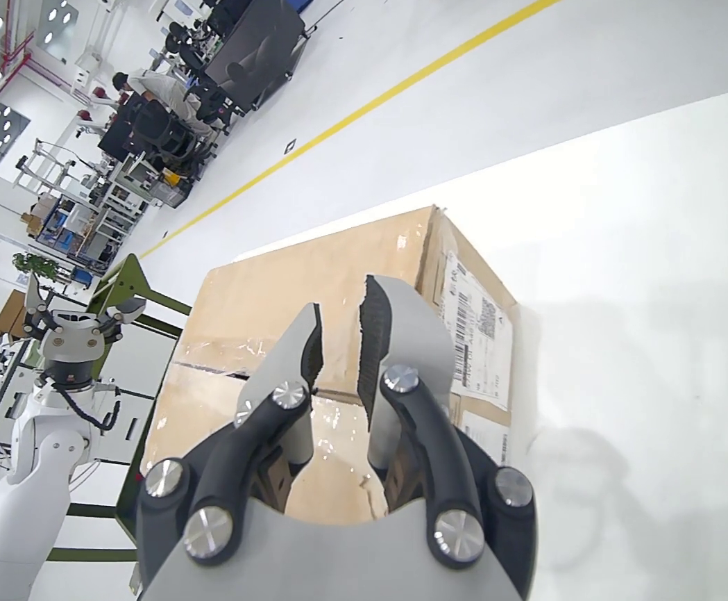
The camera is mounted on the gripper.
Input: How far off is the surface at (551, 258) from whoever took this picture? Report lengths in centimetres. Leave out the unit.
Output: 31.0
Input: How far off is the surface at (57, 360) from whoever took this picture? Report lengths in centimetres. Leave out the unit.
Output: 38.6
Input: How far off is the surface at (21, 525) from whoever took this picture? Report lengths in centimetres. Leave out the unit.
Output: 33.9
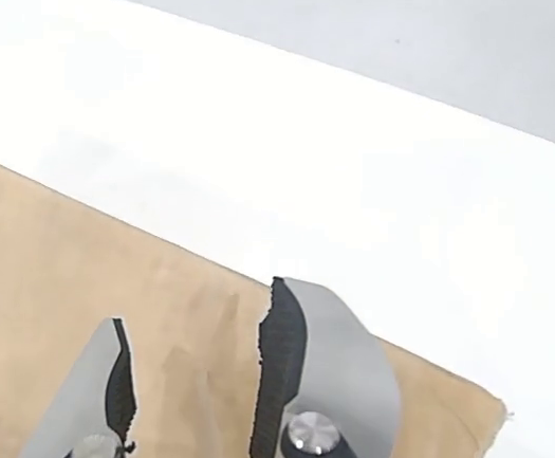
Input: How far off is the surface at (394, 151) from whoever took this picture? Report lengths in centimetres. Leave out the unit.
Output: 35.5
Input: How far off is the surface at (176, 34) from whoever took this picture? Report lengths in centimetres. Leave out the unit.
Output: 38.5
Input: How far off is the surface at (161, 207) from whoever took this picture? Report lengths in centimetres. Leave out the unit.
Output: 35.5
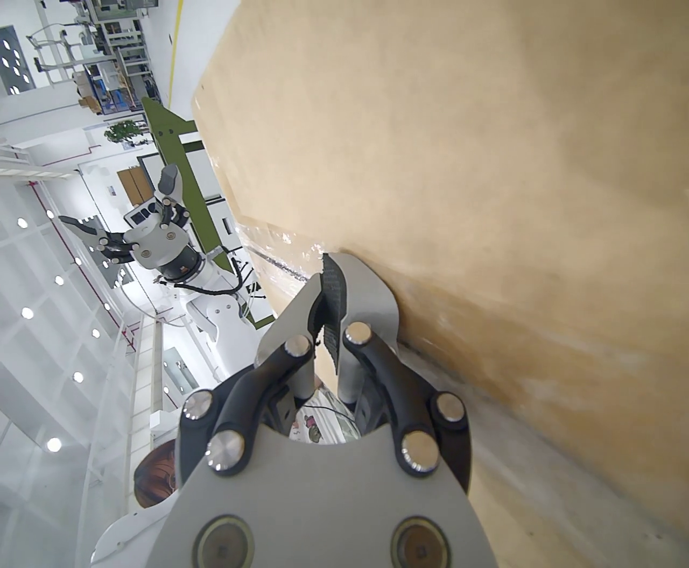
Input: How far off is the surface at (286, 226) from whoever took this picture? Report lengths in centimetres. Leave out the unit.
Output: 14.2
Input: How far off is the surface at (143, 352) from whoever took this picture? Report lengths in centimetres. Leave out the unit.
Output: 591.0
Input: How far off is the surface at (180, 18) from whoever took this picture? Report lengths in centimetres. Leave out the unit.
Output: 238.2
